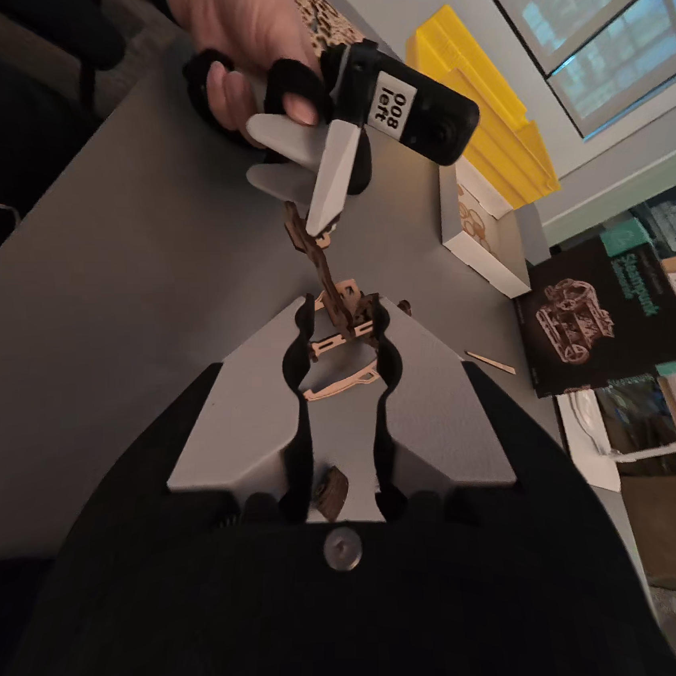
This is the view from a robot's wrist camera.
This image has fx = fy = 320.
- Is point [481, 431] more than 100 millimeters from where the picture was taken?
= Nope
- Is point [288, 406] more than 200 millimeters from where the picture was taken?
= Nope
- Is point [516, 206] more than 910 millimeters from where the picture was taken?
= Nope
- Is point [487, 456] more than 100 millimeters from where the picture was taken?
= Nope
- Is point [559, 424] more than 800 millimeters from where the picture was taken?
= Nope
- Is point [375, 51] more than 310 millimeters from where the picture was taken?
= Nope
